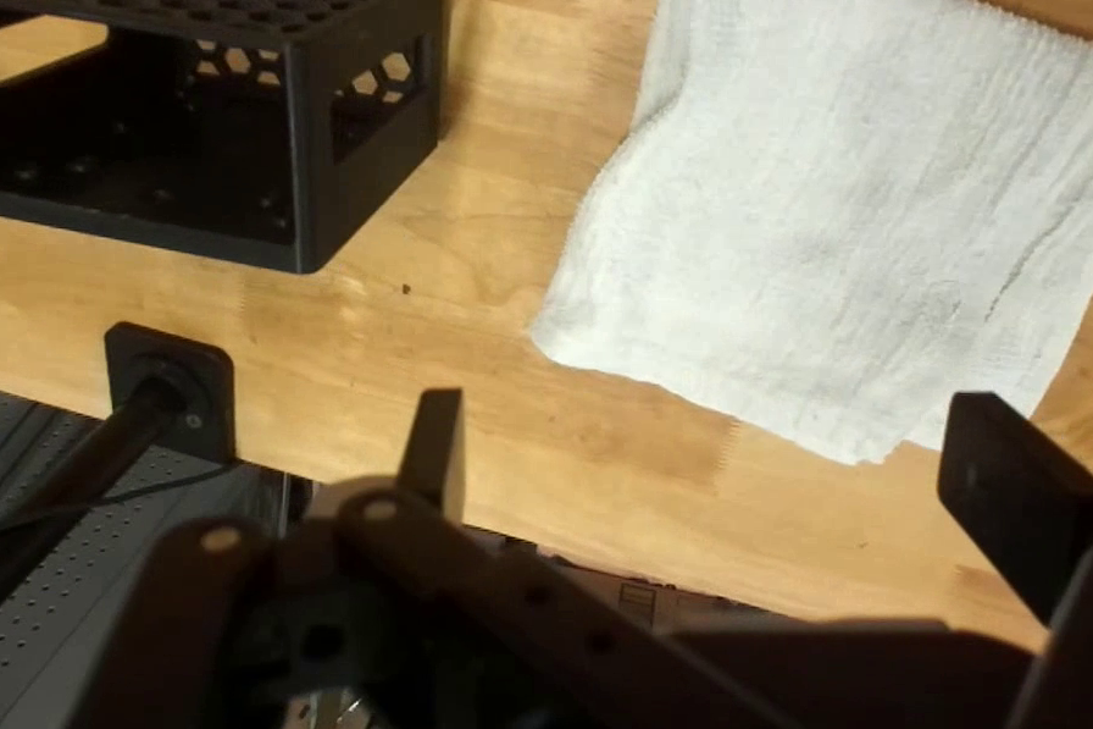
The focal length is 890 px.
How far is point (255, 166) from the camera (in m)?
0.35
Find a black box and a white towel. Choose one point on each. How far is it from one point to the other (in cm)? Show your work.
Black box: at (217, 138), depth ~ 38.0 cm
White towel: at (841, 252), depth ~ 39.3 cm
Offset in the image plane ~ 27.3 cm
Depth offset = 39.3 - 38.0 = 1.3 cm
Total distance = sqrt(offset in the image plane**2 + depth offset**2) = sqrt(27.3**2 + 1.3**2) = 27.3 cm
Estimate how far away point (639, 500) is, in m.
0.49
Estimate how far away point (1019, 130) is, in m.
0.35
